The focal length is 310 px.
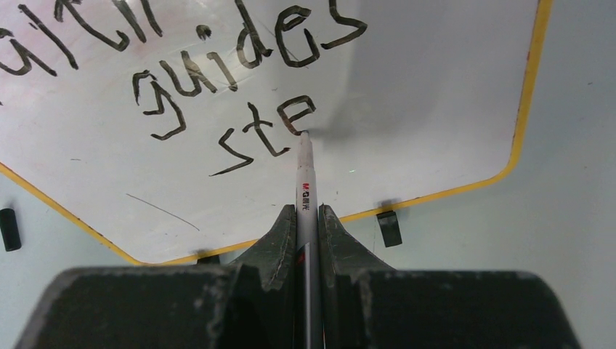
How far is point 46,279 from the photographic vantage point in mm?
301

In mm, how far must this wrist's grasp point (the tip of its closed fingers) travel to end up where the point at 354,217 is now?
89

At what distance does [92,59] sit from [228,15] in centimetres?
6.6

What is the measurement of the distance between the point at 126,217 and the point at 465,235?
0.798ft

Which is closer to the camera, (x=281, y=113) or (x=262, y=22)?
(x=262, y=22)

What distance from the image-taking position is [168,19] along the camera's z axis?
0.423 feet

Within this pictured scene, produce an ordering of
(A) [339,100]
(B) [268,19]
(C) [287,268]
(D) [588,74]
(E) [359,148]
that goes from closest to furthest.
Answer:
(C) [287,268] < (B) [268,19] < (A) [339,100] < (E) [359,148] < (D) [588,74]

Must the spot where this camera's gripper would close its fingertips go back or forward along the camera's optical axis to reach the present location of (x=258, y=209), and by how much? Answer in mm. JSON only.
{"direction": "forward", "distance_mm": 68}

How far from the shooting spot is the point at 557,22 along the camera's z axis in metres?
0.229

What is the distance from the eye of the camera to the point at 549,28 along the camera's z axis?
9.01 inches

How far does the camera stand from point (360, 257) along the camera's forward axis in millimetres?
84

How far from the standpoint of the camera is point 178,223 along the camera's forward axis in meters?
0.221

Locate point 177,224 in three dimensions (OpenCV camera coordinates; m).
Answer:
(-0.095, 0.034, 0.221)

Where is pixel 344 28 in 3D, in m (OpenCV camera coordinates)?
(0.015, -0.064, 0.136)

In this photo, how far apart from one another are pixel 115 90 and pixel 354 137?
4.89 inches

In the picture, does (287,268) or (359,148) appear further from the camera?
(359,148)

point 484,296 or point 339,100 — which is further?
point 339,100

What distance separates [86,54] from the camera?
0.448 feet

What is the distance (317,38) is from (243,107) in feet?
0.167

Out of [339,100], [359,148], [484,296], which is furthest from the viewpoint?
[359,148]

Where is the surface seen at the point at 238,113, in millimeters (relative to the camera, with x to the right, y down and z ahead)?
(-38, -32, 163)

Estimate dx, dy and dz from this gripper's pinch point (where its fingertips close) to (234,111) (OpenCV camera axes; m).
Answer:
(-0.039, -0.050, 0.012)

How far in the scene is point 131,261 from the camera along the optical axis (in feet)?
0.807

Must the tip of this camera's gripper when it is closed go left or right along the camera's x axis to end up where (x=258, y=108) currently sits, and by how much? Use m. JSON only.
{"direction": "left", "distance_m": 0.027}

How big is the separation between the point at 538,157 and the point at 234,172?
0.707ft

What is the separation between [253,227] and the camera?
0.229 meters

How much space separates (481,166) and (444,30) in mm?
100
